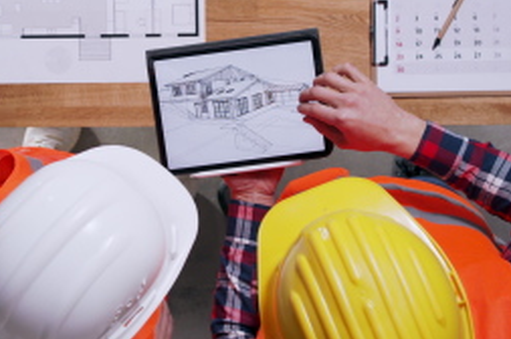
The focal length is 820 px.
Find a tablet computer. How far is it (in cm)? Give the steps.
Pixel: (235, 103)
Endpoints: (154, 116), (320, 73)
Size in pixels = sqrt((320 - 154)**2 + (116 - 73)**2) = 171 px
True size ~ 28.0 cm
Depth = focal length * true size / size in pixels = 820 * 28.0 / 171 = 134.3 cm
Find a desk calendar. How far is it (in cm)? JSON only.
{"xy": [469, 37], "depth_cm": 140.2}
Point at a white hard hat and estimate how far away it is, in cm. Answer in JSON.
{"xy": [75, 261], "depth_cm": 99.8}
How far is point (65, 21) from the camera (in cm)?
143.5
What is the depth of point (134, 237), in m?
1.041
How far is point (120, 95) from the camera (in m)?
1.427
